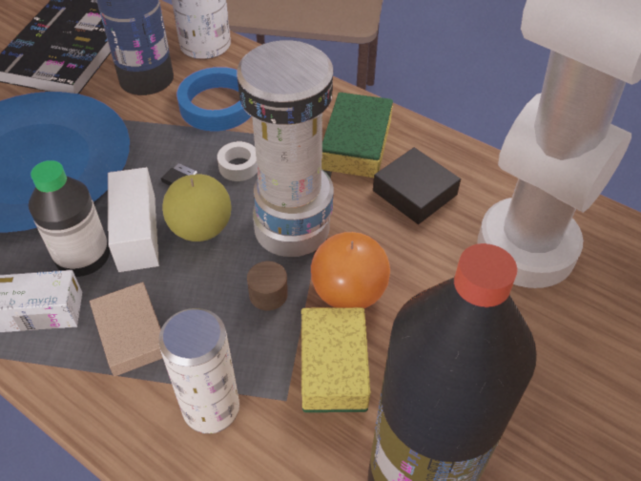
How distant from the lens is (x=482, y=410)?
15.54 inches

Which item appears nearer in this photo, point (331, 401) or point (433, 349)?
point (433, 349)

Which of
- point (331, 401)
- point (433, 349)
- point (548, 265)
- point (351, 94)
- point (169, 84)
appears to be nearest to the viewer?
point (433, 349)

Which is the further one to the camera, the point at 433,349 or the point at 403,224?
the point at 403,224

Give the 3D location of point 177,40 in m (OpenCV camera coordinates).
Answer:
(-0.211, -0.296, 1.011)

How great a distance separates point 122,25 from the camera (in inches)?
33.28

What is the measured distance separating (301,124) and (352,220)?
0.646ft

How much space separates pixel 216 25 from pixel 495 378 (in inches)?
28.07

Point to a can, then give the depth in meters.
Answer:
(285, 82), 0.588 meters

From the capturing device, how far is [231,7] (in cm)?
185.6

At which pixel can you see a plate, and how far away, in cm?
(8, 149), 85.6 cm

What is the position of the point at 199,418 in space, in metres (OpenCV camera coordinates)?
(-0.105, 0.155, 0.597)

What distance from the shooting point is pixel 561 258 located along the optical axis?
71.4 centimetres

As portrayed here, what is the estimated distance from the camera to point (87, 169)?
2.731ft

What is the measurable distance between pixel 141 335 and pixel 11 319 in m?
0.133

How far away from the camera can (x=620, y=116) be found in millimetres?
2275

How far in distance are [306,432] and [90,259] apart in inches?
11.65

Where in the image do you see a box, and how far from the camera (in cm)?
(128, 328), 67.2 cm

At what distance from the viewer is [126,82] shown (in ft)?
3.016

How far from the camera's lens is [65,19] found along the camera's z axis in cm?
100.8
